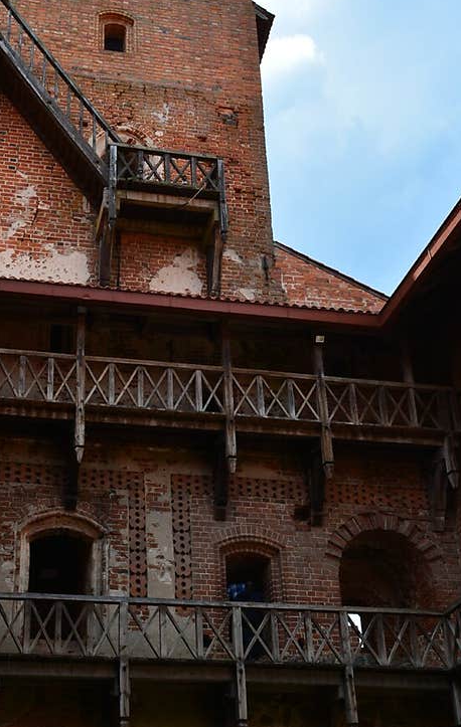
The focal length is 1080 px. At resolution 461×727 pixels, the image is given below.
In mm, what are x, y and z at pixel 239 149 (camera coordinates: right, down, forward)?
(147, -3961, 20148)

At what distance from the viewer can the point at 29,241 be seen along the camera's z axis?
1702 cm

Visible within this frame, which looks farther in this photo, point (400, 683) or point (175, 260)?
point (175, 260)

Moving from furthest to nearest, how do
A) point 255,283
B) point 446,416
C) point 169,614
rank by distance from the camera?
point 255,283 > point 446,416 > point 169,614

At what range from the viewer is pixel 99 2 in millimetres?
21092

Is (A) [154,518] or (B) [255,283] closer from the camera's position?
(A) [154,518]

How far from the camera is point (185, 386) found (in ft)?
47.5

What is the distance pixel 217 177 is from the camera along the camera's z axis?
17529 mm

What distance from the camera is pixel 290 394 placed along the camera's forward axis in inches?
581

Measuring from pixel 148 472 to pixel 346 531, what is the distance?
284 centimetres

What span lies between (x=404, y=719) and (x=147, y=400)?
17.1 ft

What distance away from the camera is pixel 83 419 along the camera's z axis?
1382 cm

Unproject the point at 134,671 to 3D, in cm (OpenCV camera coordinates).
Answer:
(-108, 348, 1198)

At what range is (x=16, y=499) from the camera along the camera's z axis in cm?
1384

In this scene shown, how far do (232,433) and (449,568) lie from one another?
3.56 m

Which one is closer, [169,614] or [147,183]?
[169,614]

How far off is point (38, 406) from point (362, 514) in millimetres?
4715

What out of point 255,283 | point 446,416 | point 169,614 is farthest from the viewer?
point 255,283

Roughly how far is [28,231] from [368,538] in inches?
282

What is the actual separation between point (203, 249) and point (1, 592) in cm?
749

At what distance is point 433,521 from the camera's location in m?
15.1

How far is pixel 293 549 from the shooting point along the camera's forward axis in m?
14.4

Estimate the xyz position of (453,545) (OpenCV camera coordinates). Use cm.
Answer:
(307, 252, 1497)
